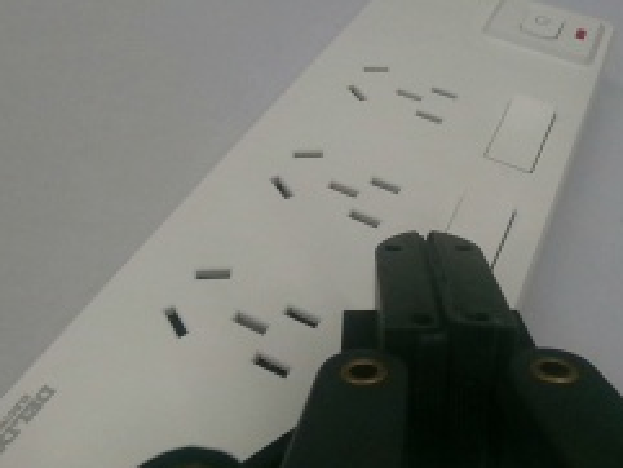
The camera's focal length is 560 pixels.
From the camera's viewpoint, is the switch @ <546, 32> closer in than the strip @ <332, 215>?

No

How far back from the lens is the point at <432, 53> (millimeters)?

Around 189 millimeters

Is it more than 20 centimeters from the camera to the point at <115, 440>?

No

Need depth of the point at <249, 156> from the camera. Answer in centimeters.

Around 15.8 centimeters

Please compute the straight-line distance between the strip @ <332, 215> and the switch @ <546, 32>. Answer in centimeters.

Around 11.3 centimeters

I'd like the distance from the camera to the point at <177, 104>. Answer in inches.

Around 8.1 inches

